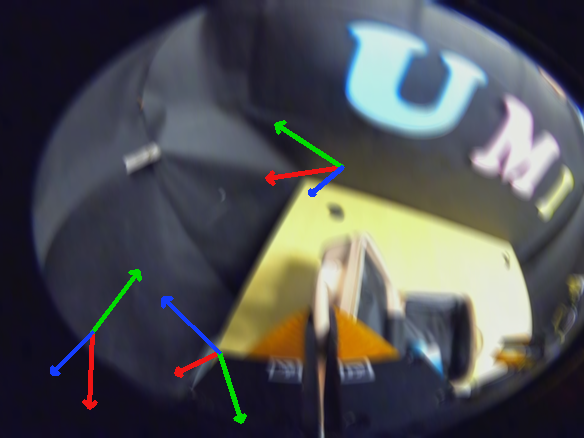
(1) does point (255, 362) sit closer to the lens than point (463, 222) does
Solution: Yes.
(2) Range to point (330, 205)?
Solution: Point (330, 205) appears at a camera distance of 65.5 cm.
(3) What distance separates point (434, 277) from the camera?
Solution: Point (434, 277) is at a depth of 44.9 cm.
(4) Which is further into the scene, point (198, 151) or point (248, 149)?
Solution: Of point (198, 151) and point (248, 149), the one farther from the camera is point (248, 149).
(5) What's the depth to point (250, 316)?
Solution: The distance from the camera to point (250, 316) is 35.2 cm.
